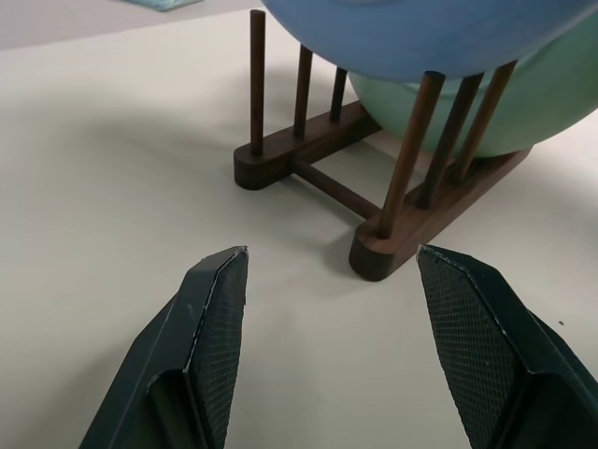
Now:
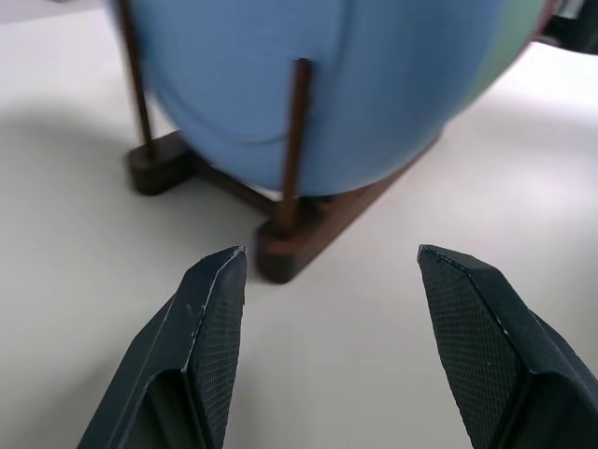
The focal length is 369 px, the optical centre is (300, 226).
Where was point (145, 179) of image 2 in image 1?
[247, 174]
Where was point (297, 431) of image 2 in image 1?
[398, 419]
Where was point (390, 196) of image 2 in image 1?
[481, 207]
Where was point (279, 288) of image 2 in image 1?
[371, 286]
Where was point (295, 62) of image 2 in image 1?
[426, 70]
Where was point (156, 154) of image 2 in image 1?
[263, 151]
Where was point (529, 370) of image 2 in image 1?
on the gripper
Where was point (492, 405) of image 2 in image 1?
on the gripper
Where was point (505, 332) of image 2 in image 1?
on the gripper
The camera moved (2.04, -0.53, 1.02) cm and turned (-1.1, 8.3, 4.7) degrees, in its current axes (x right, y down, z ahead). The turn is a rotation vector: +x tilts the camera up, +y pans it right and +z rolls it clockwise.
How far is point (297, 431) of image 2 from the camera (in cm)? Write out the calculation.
In image 1: (398, 419)
Lens distortion: small
With the camera's turn undone = (398, 419) rotated by (1.1, -8.3, -4.7) degrees = (356, 398)
Disparity in x = 356 - 297 = 59 px
Pixels from centre = 356 - 300 = 56 px
Depth = (focal length * move right - pixels from centre * move ahead) / disparity = (369 * 2.04 - 56 * 1.02) / 59 = (752.76 - 57.12) / 59 = 695.64 / 59 = 11.8 cm
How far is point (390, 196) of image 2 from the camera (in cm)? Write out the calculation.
In image 1: (481, 207)
Lens distortion: small
With the camera's turn undone = (481, 207) rotated by (1.1, -8.3, -4.7) degrees = (417, 189)
Disparity in x = 417 - 390 = 27 px
Pixels from centre = 417 - 300 = 117 px
Depth = (focal length * move right - pixels from centre * move ahead) / disparity = (369 * 2.04 - 117 * 1.02) / 27 = (752.76 - 119.34) / 27 = 633.42 / 27 = 23.5 cm
